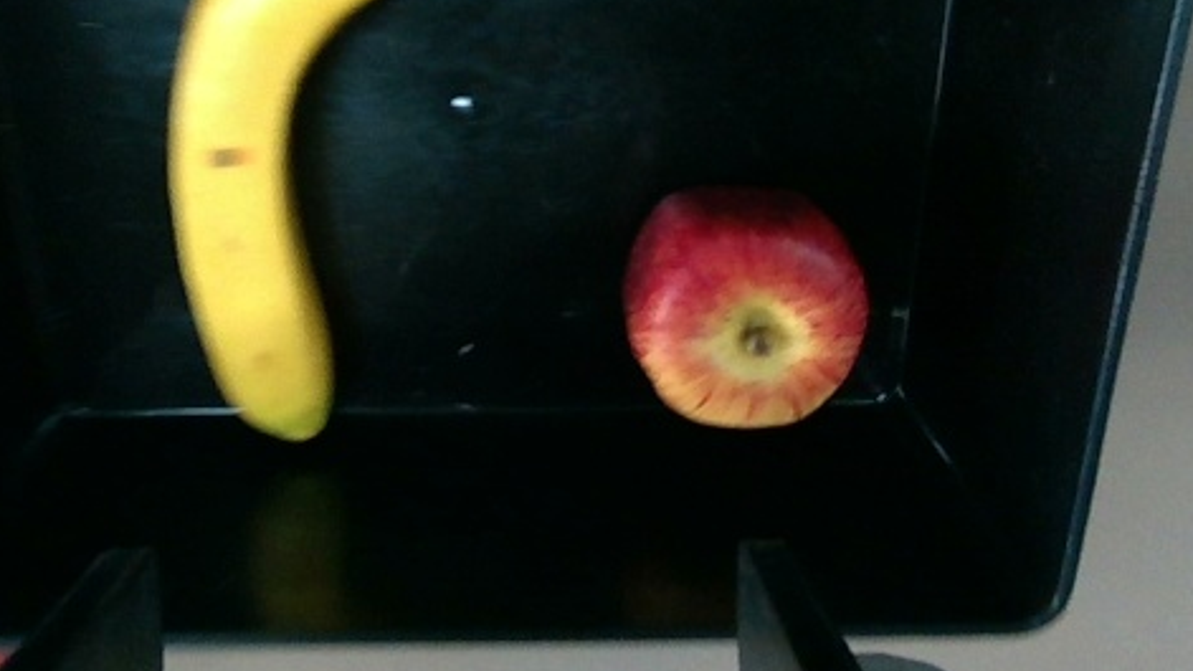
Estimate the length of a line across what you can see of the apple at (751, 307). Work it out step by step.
True span ≈ 6.7 cm
Endpoints: (626, 307), (867, 307)
Apparent span = 867 - 626 = 241 px
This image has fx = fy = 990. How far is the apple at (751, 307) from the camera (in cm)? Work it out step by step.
Distance = focal length × true span / apparent span = 990 × 6.7 / 241 = 27.5 cm
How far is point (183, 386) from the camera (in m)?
0.349
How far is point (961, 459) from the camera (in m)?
0.304
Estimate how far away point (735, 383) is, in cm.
27.4
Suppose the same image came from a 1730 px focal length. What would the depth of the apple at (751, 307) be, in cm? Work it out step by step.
Distance = focal length × true span / apparent span = 1730 × 6.7 / 241 = 48.1 cm
